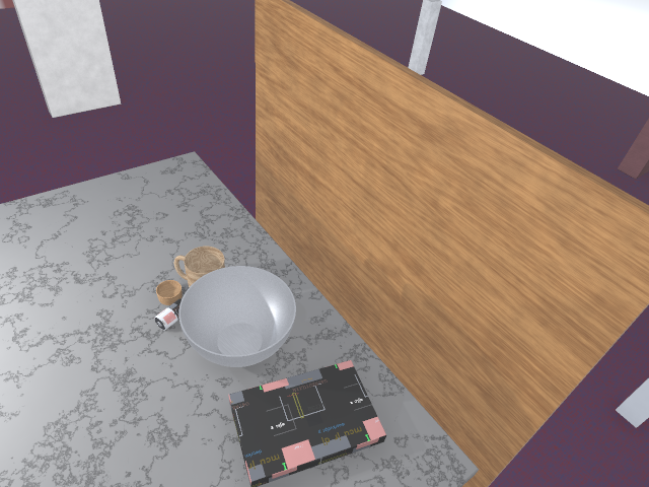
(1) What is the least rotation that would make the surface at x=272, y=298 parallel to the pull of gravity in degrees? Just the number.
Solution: 28
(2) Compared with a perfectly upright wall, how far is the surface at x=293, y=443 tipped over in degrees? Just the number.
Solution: 90
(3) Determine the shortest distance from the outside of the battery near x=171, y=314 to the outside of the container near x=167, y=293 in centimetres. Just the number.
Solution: 0.9
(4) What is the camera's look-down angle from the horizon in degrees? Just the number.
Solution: 43
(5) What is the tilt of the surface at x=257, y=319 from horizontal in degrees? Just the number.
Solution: 43
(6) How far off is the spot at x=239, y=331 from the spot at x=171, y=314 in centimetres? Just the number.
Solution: 13.6
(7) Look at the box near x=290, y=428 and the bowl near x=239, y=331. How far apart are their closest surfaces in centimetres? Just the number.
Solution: 3.8
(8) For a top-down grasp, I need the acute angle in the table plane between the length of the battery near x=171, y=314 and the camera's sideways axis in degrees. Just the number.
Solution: 54
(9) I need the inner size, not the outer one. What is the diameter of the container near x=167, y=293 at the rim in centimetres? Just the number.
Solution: 4.8
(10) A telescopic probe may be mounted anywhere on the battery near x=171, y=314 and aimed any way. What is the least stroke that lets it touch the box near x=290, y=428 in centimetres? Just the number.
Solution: 19.7
